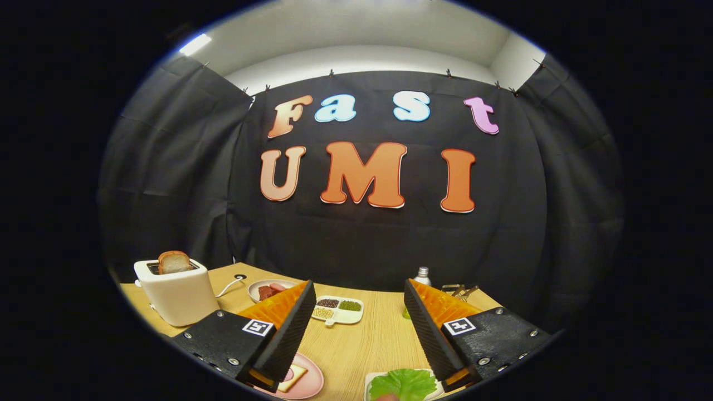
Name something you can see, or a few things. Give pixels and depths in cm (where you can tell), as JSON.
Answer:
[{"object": "thin metal rack", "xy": [460, 290], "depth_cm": 40.1}, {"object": "wooden desk", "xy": [367, 340], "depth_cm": 31.5}, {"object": "small round plate", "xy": [255, 291], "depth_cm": 47.2}, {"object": "white cord", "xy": [225, 289]}, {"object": "white divided dish", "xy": [338, 310], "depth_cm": 43.8}, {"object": "small bottle", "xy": [422, 275], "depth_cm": 43.1}]

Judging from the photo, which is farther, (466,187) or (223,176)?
(223,176)

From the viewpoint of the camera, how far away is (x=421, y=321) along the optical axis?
0.088 meters

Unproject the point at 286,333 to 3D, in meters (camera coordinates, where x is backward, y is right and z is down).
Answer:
(-0.066, -0.039, 0.074)

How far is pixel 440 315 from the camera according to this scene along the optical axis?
8.3 centimetres

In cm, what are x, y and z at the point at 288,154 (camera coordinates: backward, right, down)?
(-88.2, -39.4, -32.7)

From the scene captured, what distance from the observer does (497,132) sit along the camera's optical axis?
26.21 inches

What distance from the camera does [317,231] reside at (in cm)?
81.1

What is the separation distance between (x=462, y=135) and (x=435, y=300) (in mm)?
875

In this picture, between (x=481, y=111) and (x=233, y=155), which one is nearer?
(x=481, y=111)

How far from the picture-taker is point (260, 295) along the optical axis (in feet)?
1.407

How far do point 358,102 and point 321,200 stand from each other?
2.120 ft

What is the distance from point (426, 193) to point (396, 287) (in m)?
0.473

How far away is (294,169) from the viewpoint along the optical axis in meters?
0.863

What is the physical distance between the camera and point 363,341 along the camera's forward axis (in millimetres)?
308

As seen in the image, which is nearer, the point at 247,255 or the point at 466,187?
the point at 466,187

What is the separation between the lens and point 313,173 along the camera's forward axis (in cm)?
84.0

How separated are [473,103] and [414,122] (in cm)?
41.9
